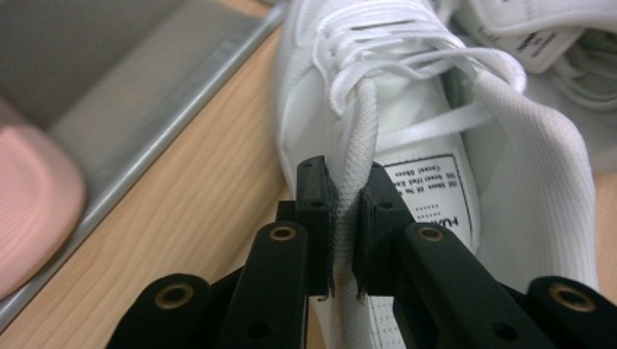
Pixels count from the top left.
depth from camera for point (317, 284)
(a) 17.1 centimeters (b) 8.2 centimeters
(b) 8.2 centimeters
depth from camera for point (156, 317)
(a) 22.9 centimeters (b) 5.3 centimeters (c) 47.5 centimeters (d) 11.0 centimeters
(b) 5.3 centimeters
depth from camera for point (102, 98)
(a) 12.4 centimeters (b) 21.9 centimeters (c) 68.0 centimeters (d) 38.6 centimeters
(b) 21.9 centimeters
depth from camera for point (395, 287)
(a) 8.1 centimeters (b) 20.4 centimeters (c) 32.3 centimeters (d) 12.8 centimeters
(a) 8.1 centimeters
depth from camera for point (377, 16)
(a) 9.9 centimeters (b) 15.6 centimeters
(b) 15.6 centimeters
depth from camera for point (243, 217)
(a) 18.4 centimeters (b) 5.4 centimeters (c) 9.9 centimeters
(a) 18.4 centimeters
